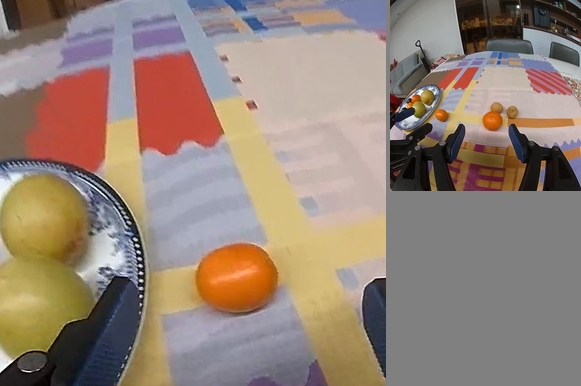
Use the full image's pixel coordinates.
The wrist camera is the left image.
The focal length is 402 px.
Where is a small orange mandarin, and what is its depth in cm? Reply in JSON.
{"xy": [237, 277], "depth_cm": 16.2}
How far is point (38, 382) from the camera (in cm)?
6.8
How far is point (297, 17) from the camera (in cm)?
48.7
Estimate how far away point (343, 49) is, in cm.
39.9
